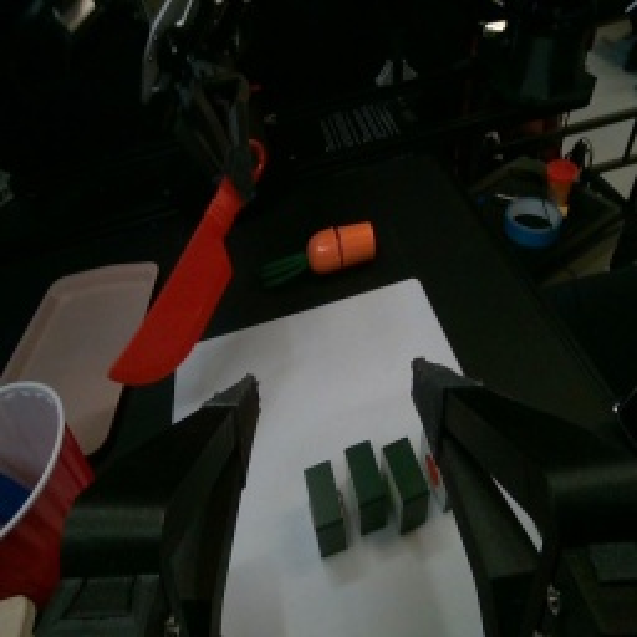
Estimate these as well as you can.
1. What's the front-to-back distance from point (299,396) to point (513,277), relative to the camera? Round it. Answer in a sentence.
Point (513,277) is 5 cm farther back.
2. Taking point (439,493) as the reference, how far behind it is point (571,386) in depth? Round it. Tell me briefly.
4 cm.
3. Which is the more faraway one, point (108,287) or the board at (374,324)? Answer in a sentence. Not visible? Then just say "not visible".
Point (108,287), it's more distant.
